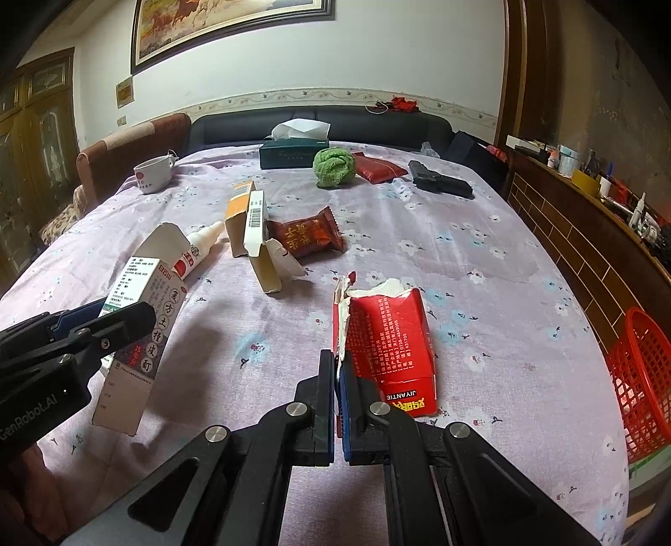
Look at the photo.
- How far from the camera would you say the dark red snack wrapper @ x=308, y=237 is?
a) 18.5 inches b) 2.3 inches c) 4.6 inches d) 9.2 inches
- d
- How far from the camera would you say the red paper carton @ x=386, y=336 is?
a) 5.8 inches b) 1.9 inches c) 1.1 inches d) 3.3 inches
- a
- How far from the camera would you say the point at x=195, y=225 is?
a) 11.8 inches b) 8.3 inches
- a
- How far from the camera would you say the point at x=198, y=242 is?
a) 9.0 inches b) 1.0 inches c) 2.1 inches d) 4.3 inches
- a
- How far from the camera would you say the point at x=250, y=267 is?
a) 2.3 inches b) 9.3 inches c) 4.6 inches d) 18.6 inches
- b
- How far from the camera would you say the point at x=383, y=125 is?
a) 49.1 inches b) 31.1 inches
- a
